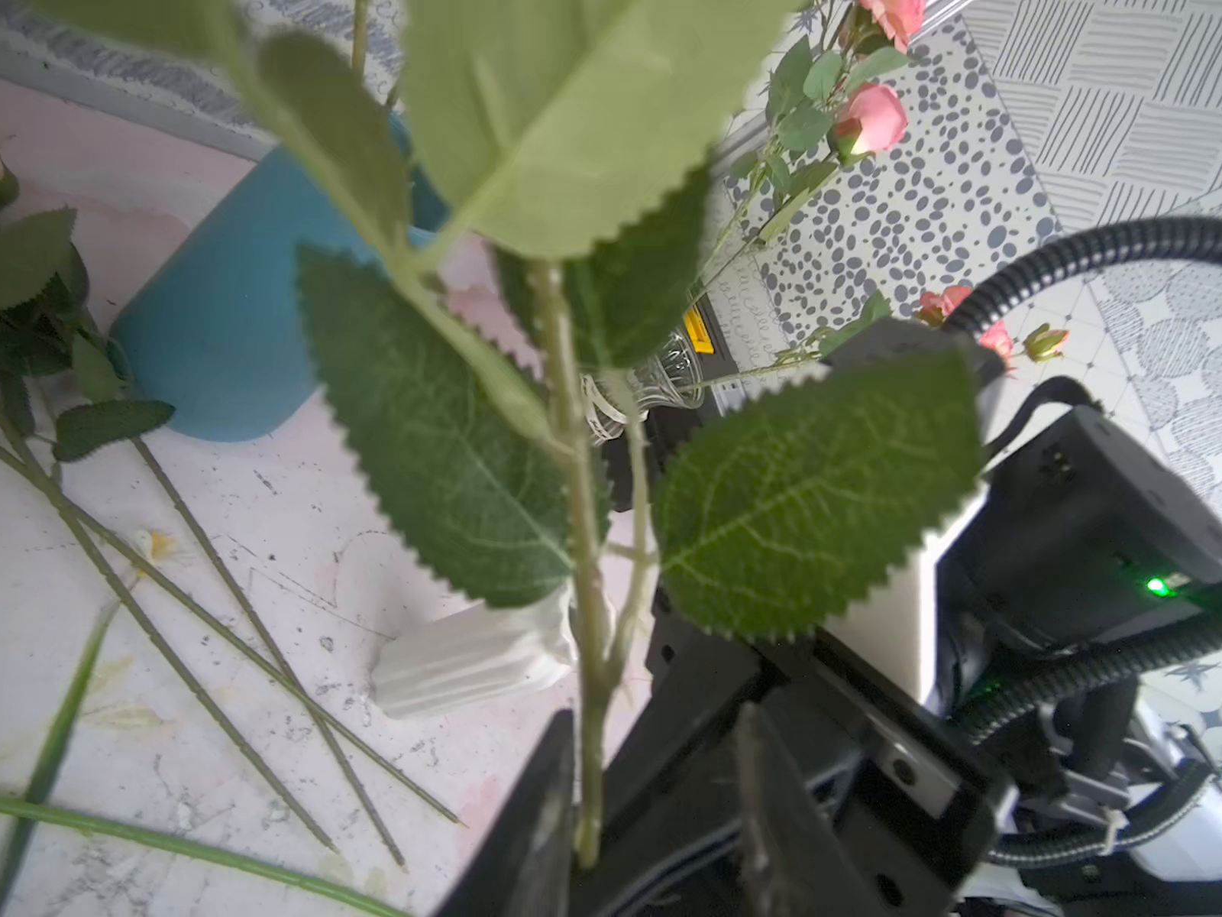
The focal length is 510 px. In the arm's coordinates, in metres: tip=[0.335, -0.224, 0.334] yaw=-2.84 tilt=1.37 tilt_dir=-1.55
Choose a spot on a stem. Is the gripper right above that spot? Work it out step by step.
Stem: at (589, 754)
Spot straight below the gripper: (90, 870)
Offset right in the picture: about -0.003 m
Offset up in the picture: about -0.001 m
Picture right, in the arm's axes = (cos(yaw), sin(yaw)) = (cos(-2.84), sin(-2.84)) = (-0.955, -0.297)
Picture up, in the arm's axes = (-sin(yaw), cos(yaw)) = (0.297, -0.955)
Move = offset right * picture right + offset up * picture up = -0.003 * (-0.955, -0.297) + (-0.001) * (0.297, -0.955) = (0.003, 0.002) m
Goal = tip + move = (0.335, -0.224) + (0.003, 0.002) = (0.338, -0.222) m
Length of the move = sqrt(0.003^2 + 0.002^2) = 0.004 m
Lined up (within 0.02 m)? 0.004 < 0.02, so yes
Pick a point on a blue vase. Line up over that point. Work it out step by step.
Blue vase: at (238, 319)
Spot straight below the gripper: (90, 870)
Offset right in the picture: about -0.091 m (measured in the arm's xy plane; from this camera angle, the point appears right of the landing spot)
Offset up in the picture: about 0.190 m
Picture right, in the arm's axes = (cos(yaw), sin(yaw)) = (cos(-2.84), sin(-2.84)) = (-0.955, -0.297)
Picture up, in the arm's axes = (-sin(yaw), cos(yaw)) = (0.297, -0.955)
Move = offset right * picture right + offset up * picture up = -0.091 * (-0.955, -0.297) + 0.190 * (0.297, -0.955) = (0.143, -0.154) m
Goal = tip + move = (0.335, -0.224) + (0.143, -0.154) = (0.478, -0.378) m
Length of the move = sqrt(0.143^2 + (-0.154)^2) = 0.210 m
Lined up to begin with (within 0.02 m)? 0.210 >= 0.02, so no
